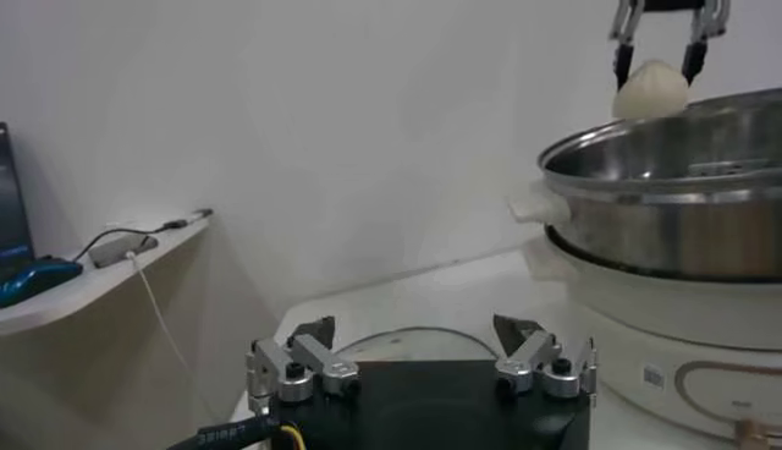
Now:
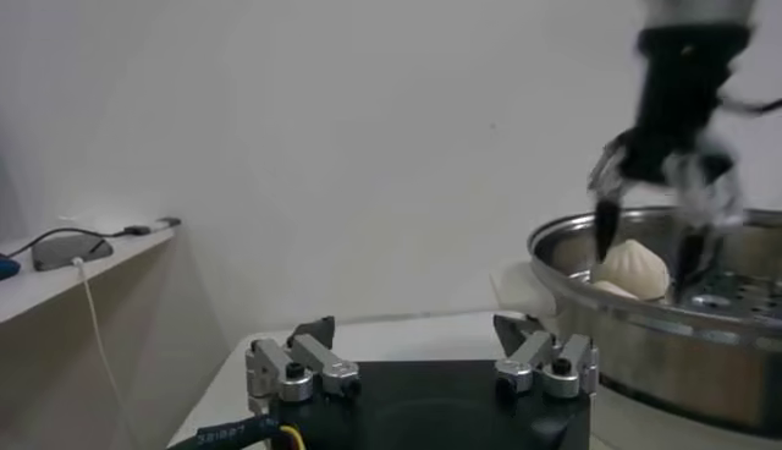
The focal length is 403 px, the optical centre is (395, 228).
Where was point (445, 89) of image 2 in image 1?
[441, 36]
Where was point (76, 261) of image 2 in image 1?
[129, 254]
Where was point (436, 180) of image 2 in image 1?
[446, 128]
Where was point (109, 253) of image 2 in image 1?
[155, 245]
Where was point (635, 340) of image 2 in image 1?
[648, 221]
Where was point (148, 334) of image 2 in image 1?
[202, 320]
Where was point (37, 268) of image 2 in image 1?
[97, 266]
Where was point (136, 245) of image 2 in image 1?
[177, 236]
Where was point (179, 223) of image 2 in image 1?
[211, 212]
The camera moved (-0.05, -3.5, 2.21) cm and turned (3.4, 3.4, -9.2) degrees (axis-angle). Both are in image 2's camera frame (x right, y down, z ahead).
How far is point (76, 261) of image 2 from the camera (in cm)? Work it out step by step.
In image 1: (129, 254)
Lens distortion: small
Corrected for the turn = (129, 254) rotated by (-3.4, -3.4, 9.2) degrees = (90, 233)
Parallax in y = 233 - 261 = -28 px
Pixels from centre = 233 - 228 = 5 px
Depth = (focal length * move down - pixels from centre * move ahead) / parallax = (403 * (-3.5) - 5 * 2.21) / (-28) = (-1410.5 - 11.05) / (-28) = -1421.55 / (-28) = 50.8 cm
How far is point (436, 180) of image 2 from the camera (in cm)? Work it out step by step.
In image 1: (446, 128)
Lens distortion: small
Corrected for the turn = (446, 128) rotated by (-3.4, -3.4, 9.2) degrees = (435, 161)
Parallax in y = 161 - 180 = -19 px
Pixels from centre = 161 - 228 = -67 px
Depth = (focal length * move down - pixels from centre * move ahead) / parallax = (403 * (-3.5) - (-67) * 2.21) / (-19) = (-1410.5 - (-148.07)) / (-19) = -1262.43 / (-19) = 66.4 cm
